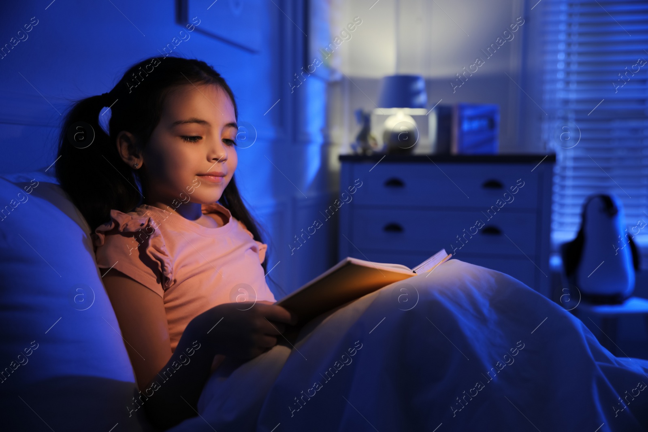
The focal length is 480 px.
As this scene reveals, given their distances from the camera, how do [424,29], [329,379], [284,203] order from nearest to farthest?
1. [329,379]
2. [284,203]
3. [424,29]

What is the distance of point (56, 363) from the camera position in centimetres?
57

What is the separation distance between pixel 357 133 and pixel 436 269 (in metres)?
2.49

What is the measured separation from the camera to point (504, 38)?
301 cm

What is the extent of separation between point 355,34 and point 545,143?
1400 millimetres

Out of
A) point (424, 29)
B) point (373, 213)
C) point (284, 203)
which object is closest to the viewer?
point (284, 203)

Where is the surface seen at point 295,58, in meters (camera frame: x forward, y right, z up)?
(2.31, -0.14, 0.76)

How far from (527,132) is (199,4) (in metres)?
2.26

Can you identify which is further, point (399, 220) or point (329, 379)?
point (399, 220)

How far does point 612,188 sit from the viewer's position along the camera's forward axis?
289 centimetres

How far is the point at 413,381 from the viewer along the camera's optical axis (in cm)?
59

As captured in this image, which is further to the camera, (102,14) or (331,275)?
(102,14)

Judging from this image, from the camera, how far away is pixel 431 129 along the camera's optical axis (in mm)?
3154

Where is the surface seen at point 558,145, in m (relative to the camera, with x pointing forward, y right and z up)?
(2.96, 1.44, 0.43)

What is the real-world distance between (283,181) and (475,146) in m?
1.28

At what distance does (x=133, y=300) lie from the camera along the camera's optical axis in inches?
29.5

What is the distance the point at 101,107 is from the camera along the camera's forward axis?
0.90 m

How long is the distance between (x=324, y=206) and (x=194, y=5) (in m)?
1.60

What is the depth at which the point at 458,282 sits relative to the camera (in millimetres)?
675

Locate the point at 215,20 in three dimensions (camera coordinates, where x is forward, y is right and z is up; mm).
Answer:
(1573, -355, 639)

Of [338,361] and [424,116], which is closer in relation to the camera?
[338,361]

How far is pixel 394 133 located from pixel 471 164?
56 centimetres

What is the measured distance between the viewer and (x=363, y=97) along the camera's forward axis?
324 centimetres
